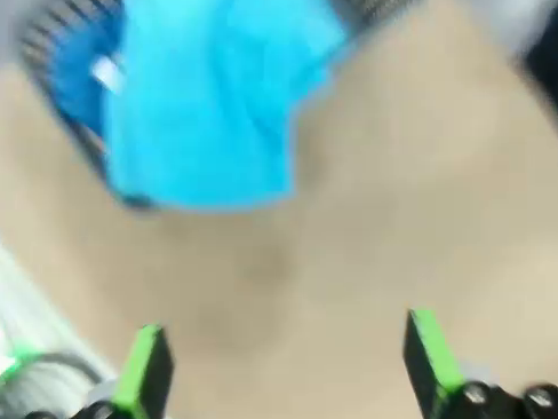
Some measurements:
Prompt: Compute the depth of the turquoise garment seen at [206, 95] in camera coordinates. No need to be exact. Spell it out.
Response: Twenty-six centimetres

